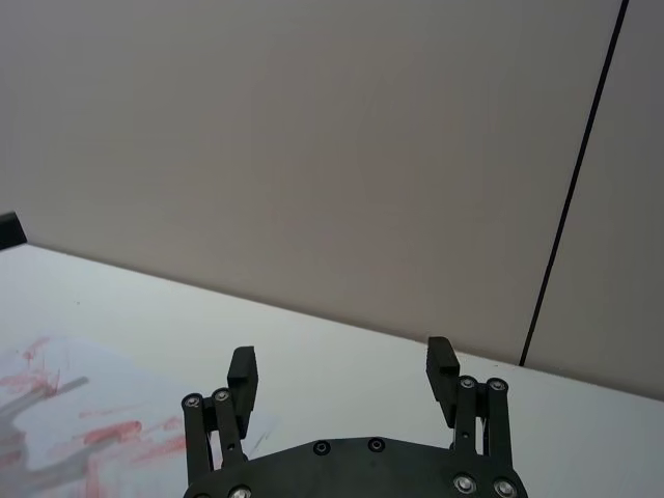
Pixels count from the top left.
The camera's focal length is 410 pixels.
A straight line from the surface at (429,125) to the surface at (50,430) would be 429mm long.
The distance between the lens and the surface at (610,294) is 398mm.
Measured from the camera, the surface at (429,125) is 395mm away.
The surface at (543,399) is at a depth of 388mm.
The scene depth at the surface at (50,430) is 333mm.
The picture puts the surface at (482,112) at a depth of 377mm.
